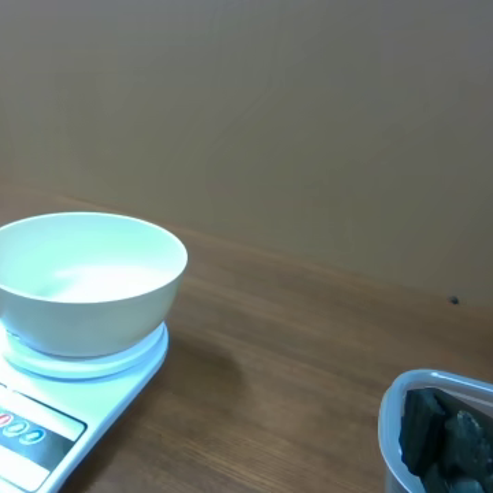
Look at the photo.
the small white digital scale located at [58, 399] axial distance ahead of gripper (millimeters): 171
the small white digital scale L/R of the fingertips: left
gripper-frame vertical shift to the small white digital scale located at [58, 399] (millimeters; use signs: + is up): -161
